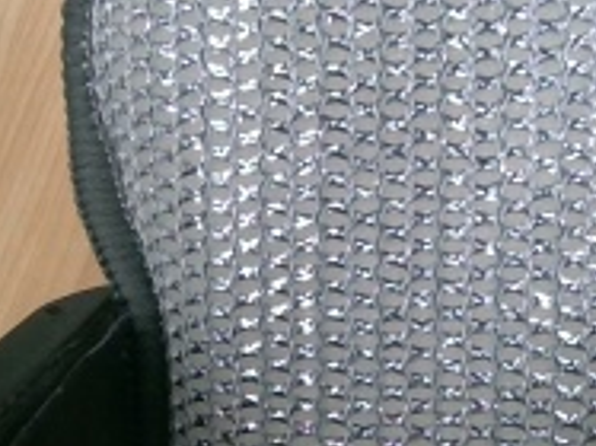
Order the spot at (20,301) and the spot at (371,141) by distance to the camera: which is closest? the spot at (371,141)
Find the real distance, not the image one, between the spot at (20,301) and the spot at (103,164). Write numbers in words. twenty-seven centimetres
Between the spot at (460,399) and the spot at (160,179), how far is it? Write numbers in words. four centimetres
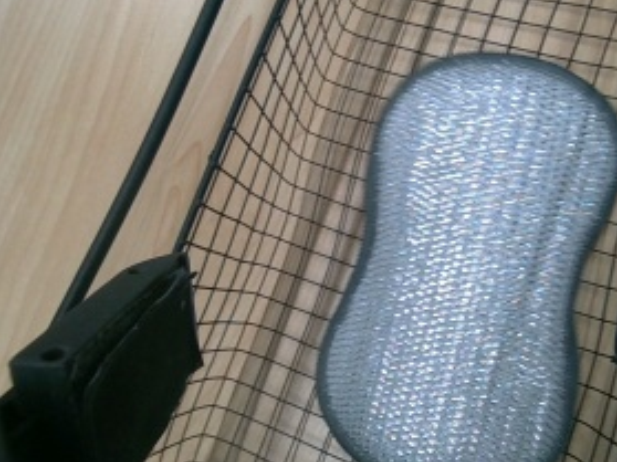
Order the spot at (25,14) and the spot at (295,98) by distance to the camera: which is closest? the spot at (295,98)
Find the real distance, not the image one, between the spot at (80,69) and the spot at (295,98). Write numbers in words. fourteen centimetres
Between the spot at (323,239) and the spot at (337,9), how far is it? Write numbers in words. twelve centimetres
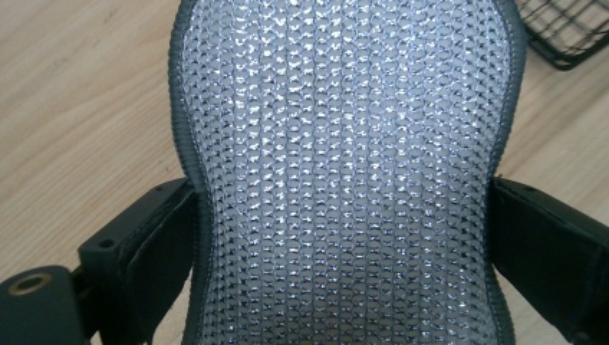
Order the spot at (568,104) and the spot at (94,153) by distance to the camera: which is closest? the spot at (568,104)
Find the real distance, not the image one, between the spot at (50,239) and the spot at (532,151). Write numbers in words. twenty-five centimetres
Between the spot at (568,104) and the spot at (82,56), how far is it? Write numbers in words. twenty-six centimetres
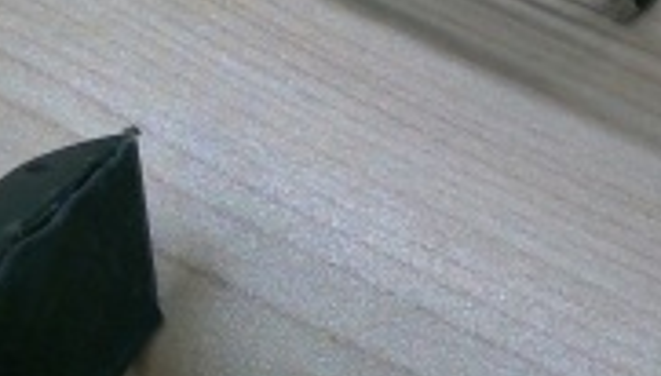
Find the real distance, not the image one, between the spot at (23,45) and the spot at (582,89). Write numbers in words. nine centimetres
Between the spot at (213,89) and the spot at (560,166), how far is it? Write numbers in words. five centimetres
